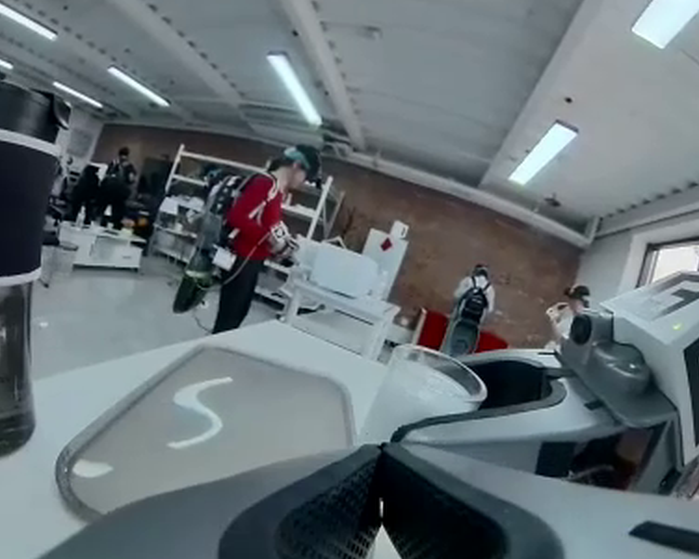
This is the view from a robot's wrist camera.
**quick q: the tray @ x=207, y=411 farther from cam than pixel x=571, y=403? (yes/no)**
Yes

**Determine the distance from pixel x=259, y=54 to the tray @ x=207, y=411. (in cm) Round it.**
It's about 388 cm.

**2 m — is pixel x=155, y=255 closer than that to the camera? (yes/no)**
No

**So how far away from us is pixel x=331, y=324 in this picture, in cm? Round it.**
Close to 184 cm.

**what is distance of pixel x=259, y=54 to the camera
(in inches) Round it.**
Maybe 111 in.

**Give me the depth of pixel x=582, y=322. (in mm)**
Approximately 131 mm.

